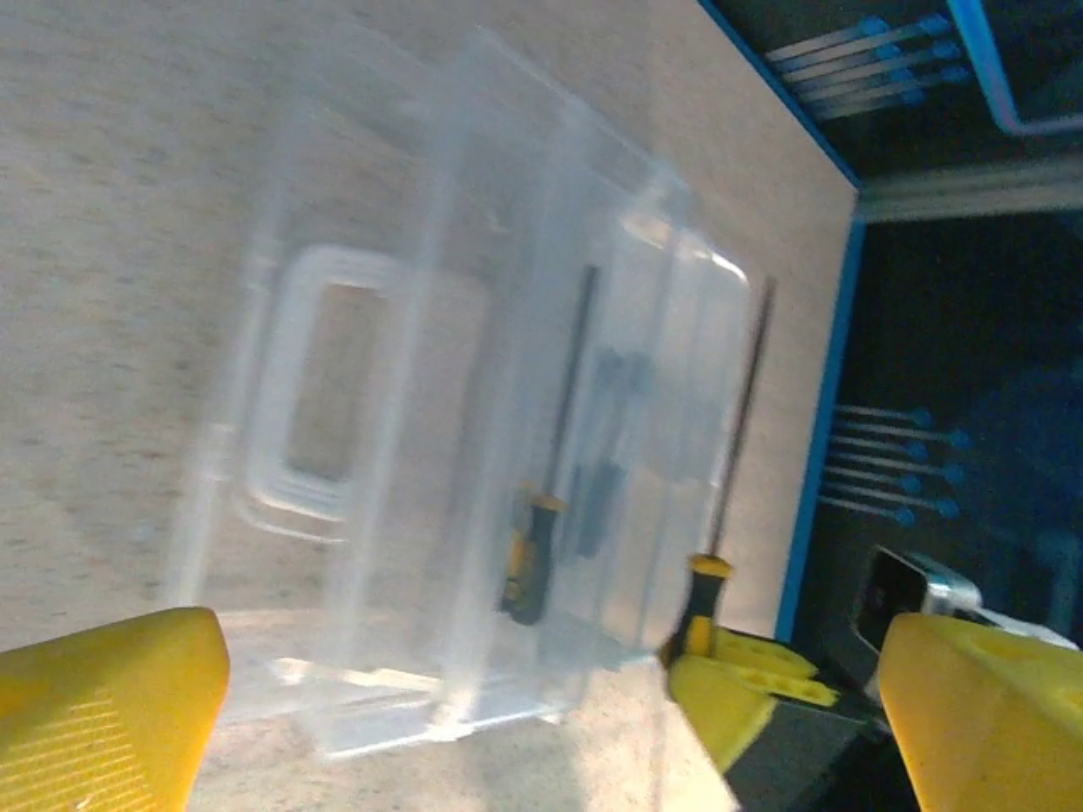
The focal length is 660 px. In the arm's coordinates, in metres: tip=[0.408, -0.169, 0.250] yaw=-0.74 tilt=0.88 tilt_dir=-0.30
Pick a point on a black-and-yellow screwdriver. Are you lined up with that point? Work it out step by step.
Black-and-yellow screwdriver: pixel (538, 550)
Spot straight below the gripper: (107, 436)
Gap right in the image ~ 0.149 m
Gap up in the image ~ -0.063 m
Image right, in the arm's axes = (cos(yaw), sin(yaw)) = (cos(-0.74), sin(-0.74)) = (0.738, -0.674)
Image up, in the arm's axes = (-sin(yaw), cos(yaw)) = (0.674, 0.738)
Move = gap right * image right + gap up * image up = 0.149 * (0.738, -0.674) + (-0.063) * (0.674, 0.738) = (0.067, -0.147) m
New position = tip + move = (0.408, -0.169) + (0.067, -0.147) = (0.475, -0.316) m
Distance to move = sqrt(0.067**2 + (-0.147)**2) = 0.162 m
Lined up (within 0.02 m)? 0.162 >= 0.02, so no
